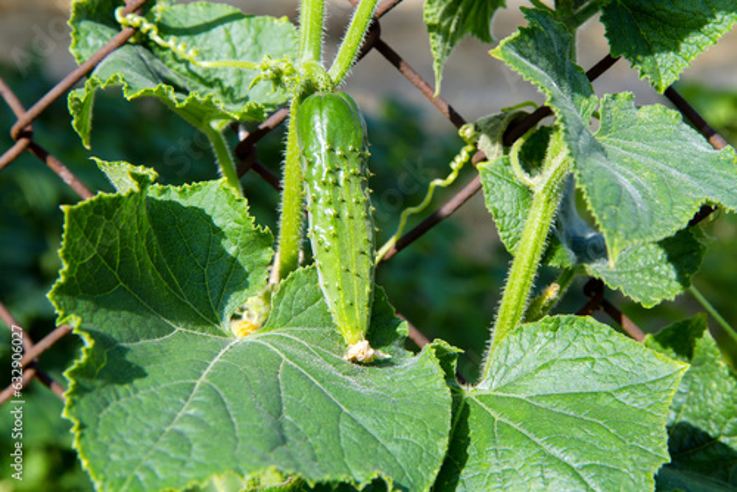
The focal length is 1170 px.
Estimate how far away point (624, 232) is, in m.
0.331
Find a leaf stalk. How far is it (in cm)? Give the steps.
Pixel: (531, 242)
Edge pixels: (487, 377), (560, 130)
Apparent size = sqrt((560 - 487)**2 + (377 - 130)**2) = 258 px
Physical size ~ 9.0 cm
Depth = focal length * physical size / apparent size = 1170 * 9.0 / 258 = 40.8 cm
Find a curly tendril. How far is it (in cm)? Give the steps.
Pixel: (437, 183)
Edge pixels: (376, 261), (476, 133)
Apparent size = sqrt((476 - 376)**2 + (261 - 133)**2) = 162 px
Physical size ~ 6.1 cm
Depth = focal length * physical size / apparent size = 1170 * 6.1 / 162 = 44.1 cm
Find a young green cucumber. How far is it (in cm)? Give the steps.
Pixel: (341, 211)
Edge pixels: (326, 93), (358, 361)
Apparent size = sqrt((358 - 326)**2 + (361 - 93)**2) = 270 px
Physical size ~ 9.0 cm
Depth = focal length * physical size / apparent size = 1170 * 9.0 / 270 = 39.0 cm
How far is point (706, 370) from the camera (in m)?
0.438
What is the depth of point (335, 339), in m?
0.402
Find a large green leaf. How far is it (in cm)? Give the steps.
Pixel: (587, 245)
Edge pixels: (484, 189), (690, 283)
Apparent size = sqrt((690 - 484)**2 + (283 - 189)**2) = 226 px
Physical size ~ 8.2 cm
Depth = focal length * physical size / apparent size = 1170 * 8.2 / 226 = 42.5 cm
